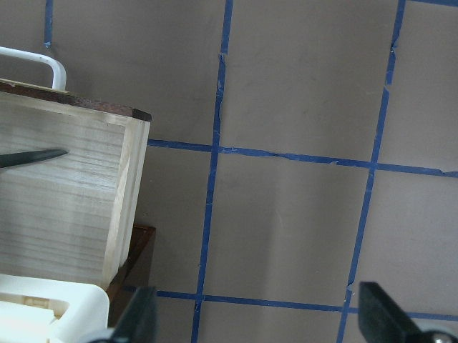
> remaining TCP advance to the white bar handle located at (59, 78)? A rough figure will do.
18 centimeters.
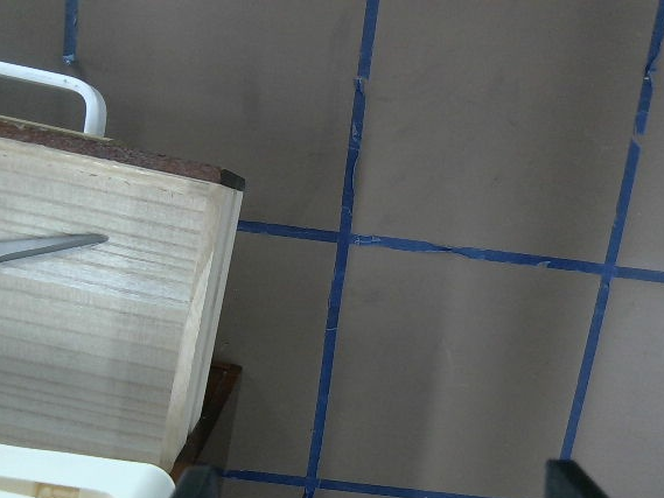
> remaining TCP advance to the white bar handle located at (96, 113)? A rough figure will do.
17 centimeters.
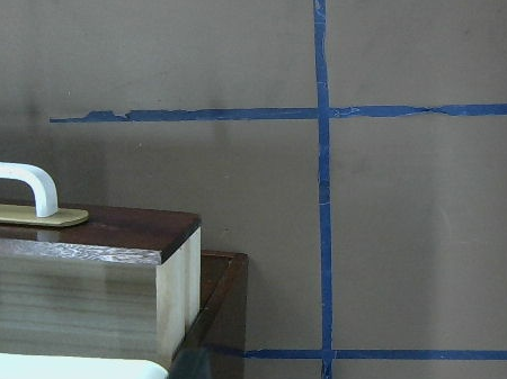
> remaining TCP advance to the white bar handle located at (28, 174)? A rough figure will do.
21 centimeters.
